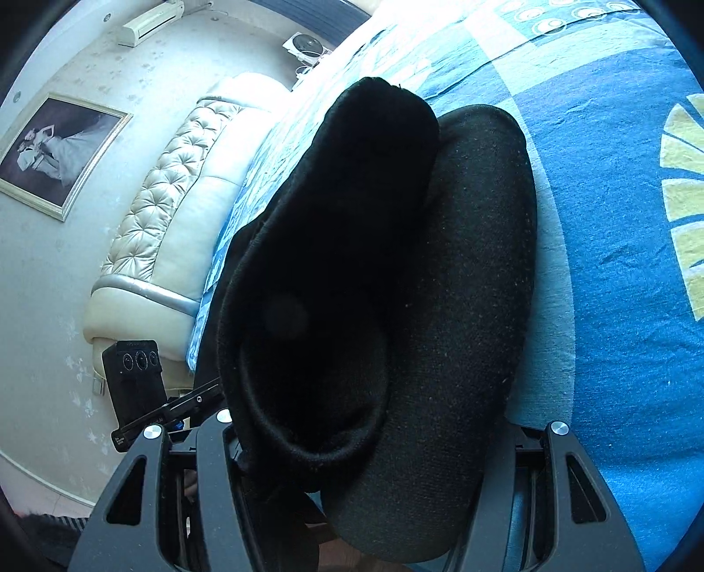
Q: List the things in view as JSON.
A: ["black fabric item", "gripper jaws", "blue patterned bedspread", "cream tufted headboard", "framed picture", "black device with round lenses or dials", "light patterned wall"]
Q: Work out how far pixel [144, 163] is from the camera's viewpoint. Report lengths in metres. Roughly is fine. Leave out the unit.
A: 1.05
Q: Between the padded cream headboard at [176, 198] and pixel [260, 271], which is at greater depth?
A: padded cream headboard at [176, 198]
Q: Has the point at [396, 264] got more than 0.062 m of space between it and the camera?
A: Yes
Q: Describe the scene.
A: A wide-angle, tilted view of a bedroom shows a soft black fabric item close to the camera, between the dark jaws of a gripper. Behind it is a bed with a blue patterned cover and a tufted cream headboard. A framed picture of a figure in a pale gown hangs on the light wall.
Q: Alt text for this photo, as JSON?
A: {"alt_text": "A gripper's wide-angle view of a soft black fabric item over a bed in a bedroom"}
